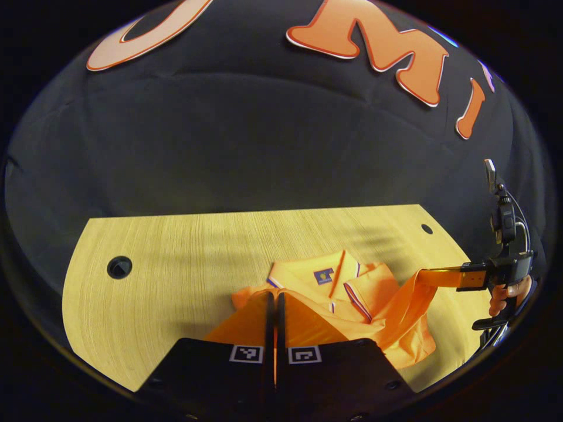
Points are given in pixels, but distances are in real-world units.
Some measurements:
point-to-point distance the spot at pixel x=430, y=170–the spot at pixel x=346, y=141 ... 38.6 cm
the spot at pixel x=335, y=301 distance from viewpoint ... 27.3 cm
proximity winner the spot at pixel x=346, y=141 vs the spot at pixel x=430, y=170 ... the spot at pixel x=346, y=141
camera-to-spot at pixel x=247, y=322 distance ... 8.9 cm
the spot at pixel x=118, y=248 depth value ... 26.4 cm
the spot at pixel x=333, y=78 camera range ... 23.0 cm
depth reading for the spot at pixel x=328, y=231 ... 43.3 cm
